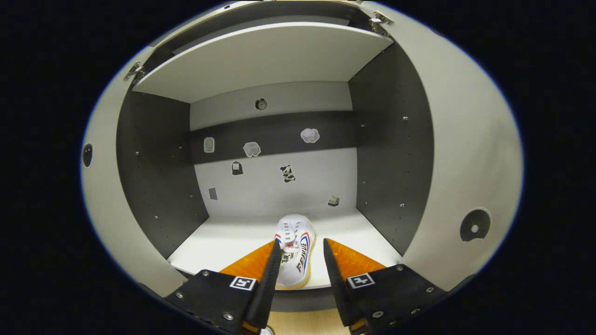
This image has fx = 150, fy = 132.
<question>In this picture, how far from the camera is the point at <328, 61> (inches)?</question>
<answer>9.1 in</answer>
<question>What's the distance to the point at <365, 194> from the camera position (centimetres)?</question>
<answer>37.7 cm</answer>
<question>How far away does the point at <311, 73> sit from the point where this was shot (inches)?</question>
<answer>11.7 in</answer>
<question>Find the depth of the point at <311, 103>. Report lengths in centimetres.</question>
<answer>36.9 cm</answer>
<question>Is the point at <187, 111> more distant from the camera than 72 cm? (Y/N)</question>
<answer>N</answer>
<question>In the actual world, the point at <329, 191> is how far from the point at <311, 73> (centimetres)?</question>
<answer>38.5 cm</answer>
